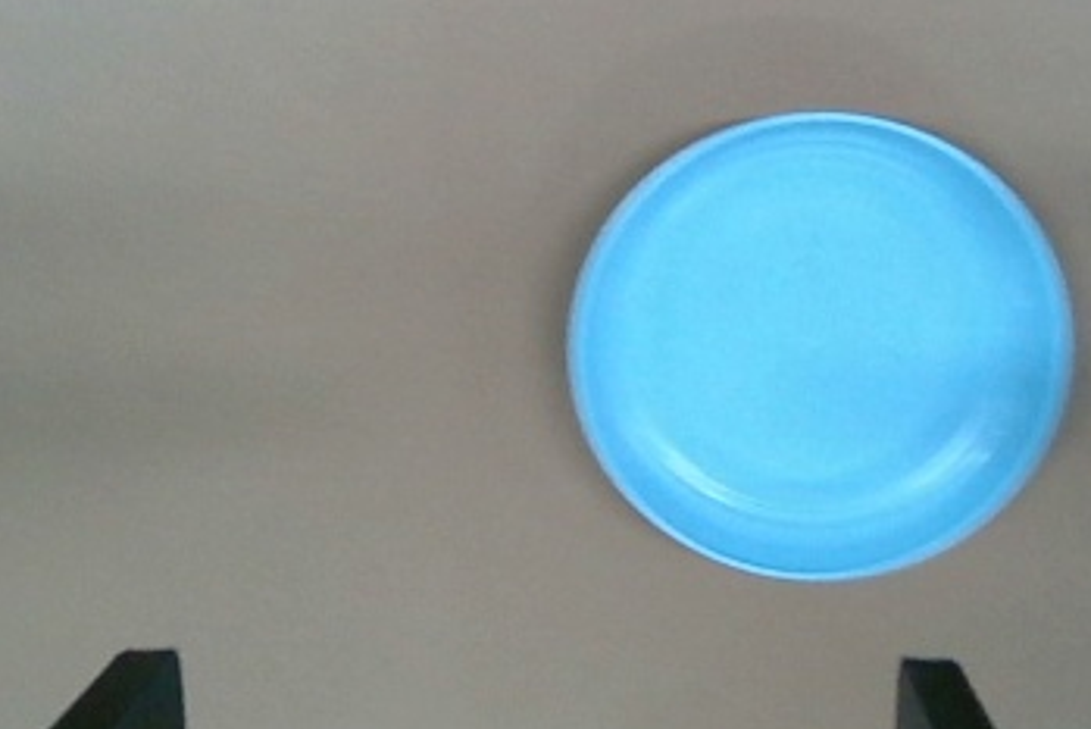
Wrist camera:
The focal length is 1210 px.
For my lab report, what is the width of the light-blue plate?
A) 7.7 cm B) 12.5 cm C) 20.4 cm
Answer:
C
Tell me the distance from the camera to the light-blue plate.
A) 104.8 cm B) 50.7 cm C) 11.9 cm D) 24.5 cm
Answer:
B
